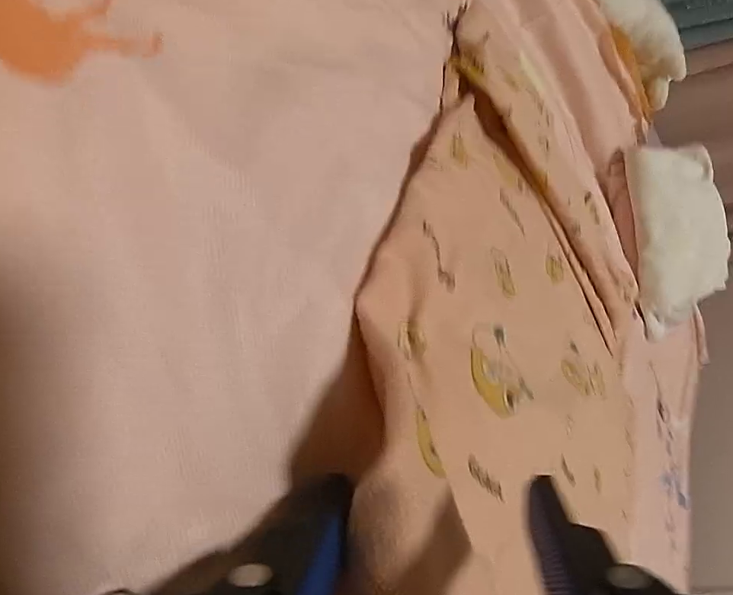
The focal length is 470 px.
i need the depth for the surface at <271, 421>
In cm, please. 10.6cm.
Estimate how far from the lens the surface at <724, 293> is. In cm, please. 138.4cm.
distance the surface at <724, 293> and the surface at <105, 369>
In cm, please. 189.5cm.
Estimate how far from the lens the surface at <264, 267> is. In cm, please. 11.9cm.
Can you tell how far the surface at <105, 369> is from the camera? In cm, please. 8.0cm.
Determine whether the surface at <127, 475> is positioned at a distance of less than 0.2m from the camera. Yes.
